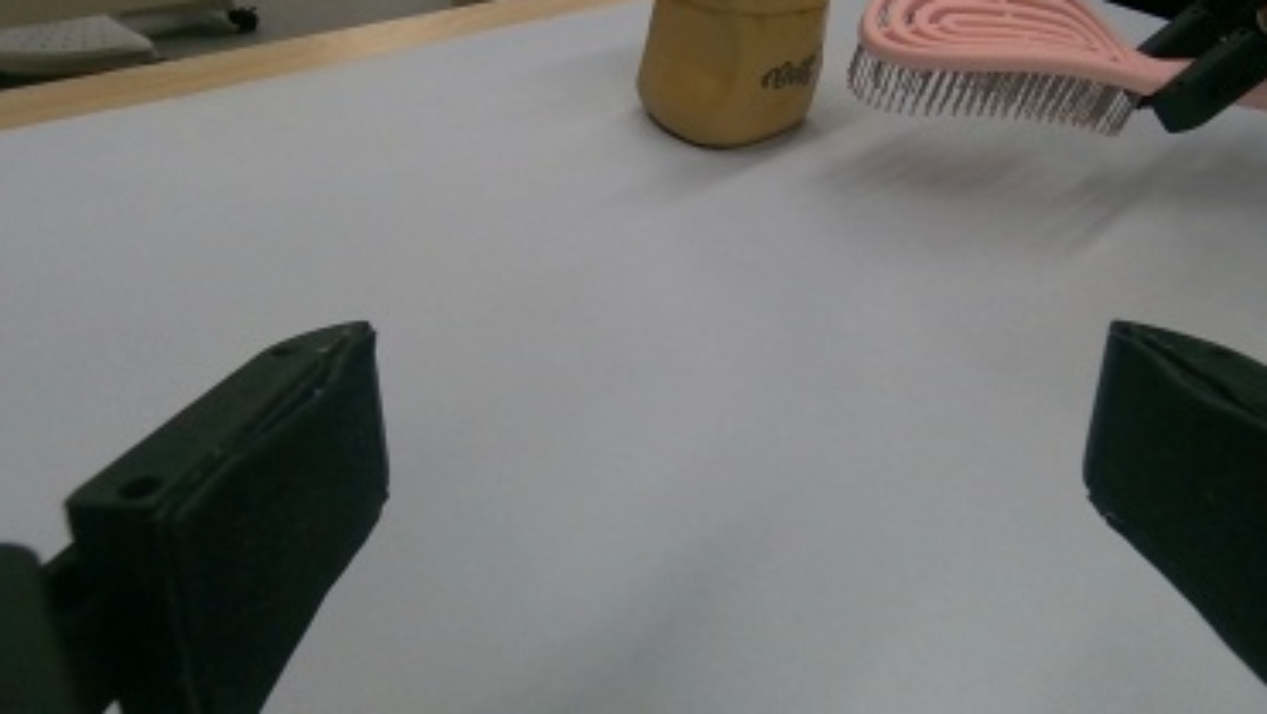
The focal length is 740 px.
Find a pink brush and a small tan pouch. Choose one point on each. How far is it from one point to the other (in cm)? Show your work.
Pink brush: pixel (985, 42), depth ~ 28.1 cm
Small tan pouch: pixel (729, 70), depth ~ 30.6 cm
Gap in the image plane ~ 9.5 cm
Depth gap = 30.6 - 28.1 = 2.5 cm
Total distance = sqrt(gap in the image plane**2 + depth gap**2) = sqrt(9.5**2 + 2.5**2) = 9.8 cm
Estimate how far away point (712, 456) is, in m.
0.198
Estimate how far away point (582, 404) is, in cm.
20.9
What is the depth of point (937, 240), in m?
0.289
